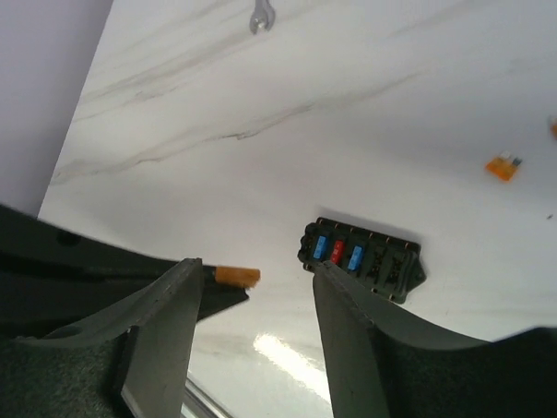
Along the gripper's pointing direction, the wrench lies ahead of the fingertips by 370mm.
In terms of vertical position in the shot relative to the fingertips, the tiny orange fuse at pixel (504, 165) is further up.
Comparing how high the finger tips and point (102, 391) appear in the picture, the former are higher.
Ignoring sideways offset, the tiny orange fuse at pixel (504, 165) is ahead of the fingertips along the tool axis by 127mm.
